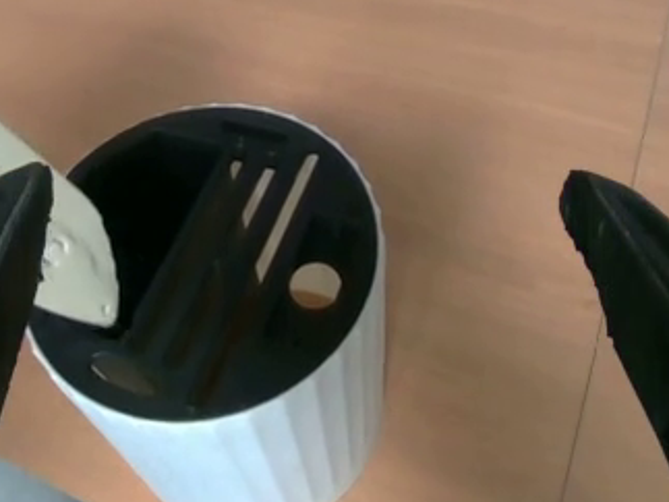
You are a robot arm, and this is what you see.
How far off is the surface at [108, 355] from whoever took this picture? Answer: Roughly 24.6 centimetres.
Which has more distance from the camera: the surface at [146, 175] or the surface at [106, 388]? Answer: The surface at [146, 175], I'd say.
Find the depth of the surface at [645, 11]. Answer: About 62.6 centimetres.
